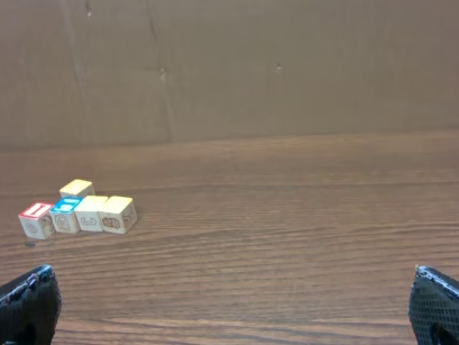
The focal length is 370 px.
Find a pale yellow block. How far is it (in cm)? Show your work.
Location: (86, 209)
Edge pixels: (87, 229), (92, 196)
Size in pixels = √((92 - 87)² + (229 - 196)²) = 33 px
True size ≈ 3.9 cm
Depth = focal length × true size / size in pixels = 370 × 3.9 / 33 = 43.7 cm
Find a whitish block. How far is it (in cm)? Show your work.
Location: (35, 217)
Edge pixels: (35, 204), (37, 237)
Size in pixels = √((37 - 35)² + (237 - 204)²) = 33 px
True size ≈ 3.9 cm
Depth = focal length × true size / size in pixels = 370 × 3.9 / 33 = 43.7 cm
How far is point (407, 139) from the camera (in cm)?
57.0
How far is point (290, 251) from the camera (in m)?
0.37
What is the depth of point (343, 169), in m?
0.51
